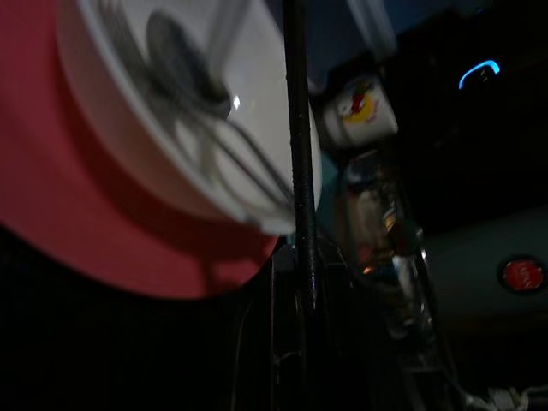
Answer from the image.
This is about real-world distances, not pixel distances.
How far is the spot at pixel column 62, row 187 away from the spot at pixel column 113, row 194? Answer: 0.7 in.
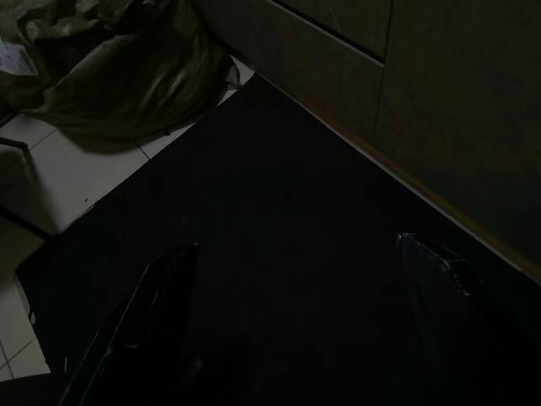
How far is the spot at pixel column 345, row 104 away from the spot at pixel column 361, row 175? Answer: 7.2 in.
